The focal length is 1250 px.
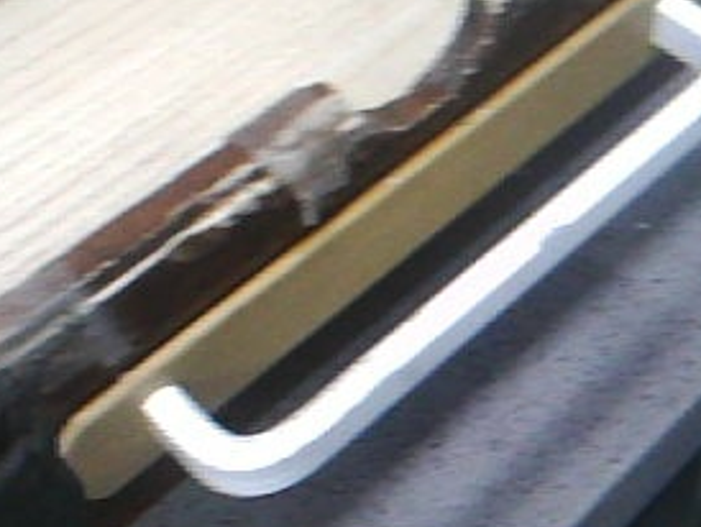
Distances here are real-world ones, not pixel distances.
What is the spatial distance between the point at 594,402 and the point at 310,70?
146 millimetres

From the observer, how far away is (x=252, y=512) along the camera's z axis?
40.1cm

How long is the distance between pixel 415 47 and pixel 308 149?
0.372 feet

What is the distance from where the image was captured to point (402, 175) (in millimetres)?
265

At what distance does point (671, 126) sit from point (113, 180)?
0.143 meters

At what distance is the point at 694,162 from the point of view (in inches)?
18.25

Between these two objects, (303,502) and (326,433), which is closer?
(326,433)

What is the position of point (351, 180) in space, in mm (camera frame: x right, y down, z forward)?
(0, -17, 255)

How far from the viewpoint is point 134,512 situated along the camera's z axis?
276 mm

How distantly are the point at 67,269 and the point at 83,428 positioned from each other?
0.110ft

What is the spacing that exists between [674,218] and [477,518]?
136 mm

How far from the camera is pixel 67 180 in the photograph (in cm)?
33.2

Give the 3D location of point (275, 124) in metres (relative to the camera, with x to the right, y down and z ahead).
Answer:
(-0.015, -0.027, 0.240)

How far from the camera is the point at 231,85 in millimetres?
345

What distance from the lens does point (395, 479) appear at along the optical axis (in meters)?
0.400

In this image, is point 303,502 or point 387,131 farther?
point 303,502

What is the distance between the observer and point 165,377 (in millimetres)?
249

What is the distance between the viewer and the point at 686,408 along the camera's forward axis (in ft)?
1.315

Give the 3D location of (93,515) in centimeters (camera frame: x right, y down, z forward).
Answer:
(-5.2, 5.1, 26.4)

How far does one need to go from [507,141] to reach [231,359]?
0.081 meters
